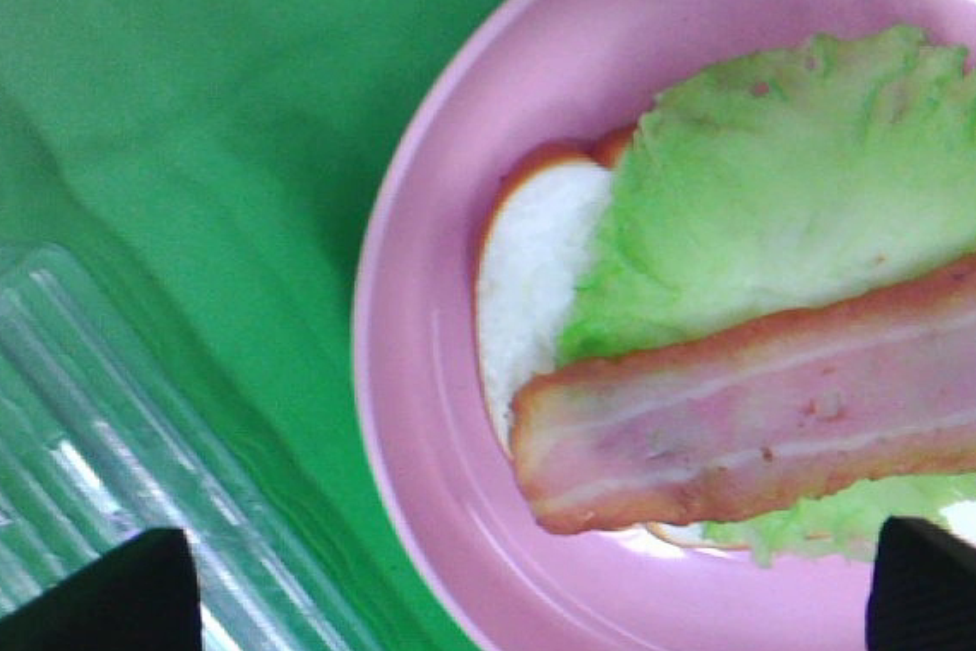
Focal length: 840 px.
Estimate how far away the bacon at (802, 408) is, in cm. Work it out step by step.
Real size ≈ 4.2 cm
Edge pixels: (784, 314), (819, 495)
Size in pixels = √((819 − 784)² + (495 − 314)²) = 184 px
Distance = focal length × real size / size in pixels = 840 × 4.2 / 184 = 19.2 cm
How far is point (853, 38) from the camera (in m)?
0.189
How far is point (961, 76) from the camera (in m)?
0.173
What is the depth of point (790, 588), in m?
0.229
